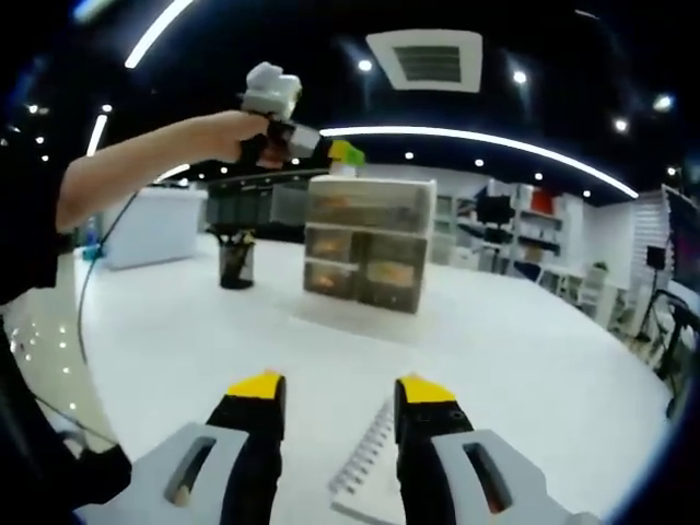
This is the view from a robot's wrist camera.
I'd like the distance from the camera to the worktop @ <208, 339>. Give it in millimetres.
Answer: 249
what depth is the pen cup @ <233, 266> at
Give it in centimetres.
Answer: 44.7
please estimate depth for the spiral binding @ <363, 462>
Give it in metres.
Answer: 0.113
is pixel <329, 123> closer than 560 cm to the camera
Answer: yep
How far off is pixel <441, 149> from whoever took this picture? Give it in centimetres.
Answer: 417.3
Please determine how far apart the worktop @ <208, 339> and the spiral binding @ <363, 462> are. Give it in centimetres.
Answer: 23.2
